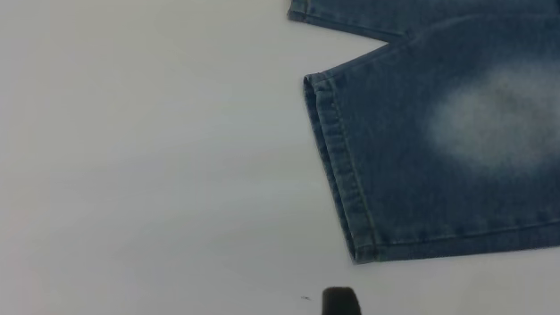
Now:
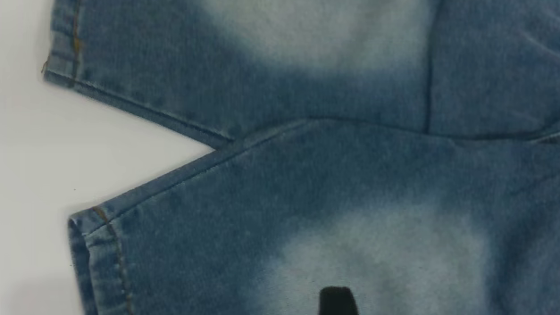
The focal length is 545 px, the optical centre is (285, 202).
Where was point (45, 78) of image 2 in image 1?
[289, 18]
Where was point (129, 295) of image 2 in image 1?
[341, 120]
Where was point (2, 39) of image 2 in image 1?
[269, 4]
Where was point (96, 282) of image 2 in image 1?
[320, 112]
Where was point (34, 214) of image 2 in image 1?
[287, 81]
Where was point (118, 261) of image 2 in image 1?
[333, 102]
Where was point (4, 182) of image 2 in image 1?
[272, 67]
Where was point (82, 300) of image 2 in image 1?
[314, 123]
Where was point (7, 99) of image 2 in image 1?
[272, 30]
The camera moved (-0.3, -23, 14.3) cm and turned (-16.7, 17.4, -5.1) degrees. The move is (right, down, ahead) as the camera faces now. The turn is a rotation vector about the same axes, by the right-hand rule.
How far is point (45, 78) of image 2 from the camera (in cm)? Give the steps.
Same point in image 1: (289, 18)
Lens distortion: small
With the camera's turn undone = (289, 18) rotated by (16.7, -17.4, 5.1) degrees = (132, -207)
Disparity in y = -207 - 78 = -285 px
Pixels from centre = -207 - 202 = -409 px
Depth = (focal length · move down - pixels from centre · move ahead) / disparity = (545 · (-23) - (-409) · 14.3) / (-285) = (-12535 - (-5848.7)) / (-285) = -6686.3 / (-285) = 23.5 cm
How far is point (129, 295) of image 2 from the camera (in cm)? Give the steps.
Same point in image 1: (341, 120)
Lens distortion: small
With the camera's turn undone = (341, 120) rotated by (16.7, -17.4, 5.1) degrees = (186, -60)
Disparity in y = -60 - 295 = -355 px
Pixels from centre = -60 - 202 = -262 px
Depth = (focal length · move down - pixels from centre · move ahead) / disparity = (545 · (-23) - (-262) · 14.3) / (-355) = (-12535 - (-3746.6)) / (-355) = -8788.4 / (-355) = 24.8 cm
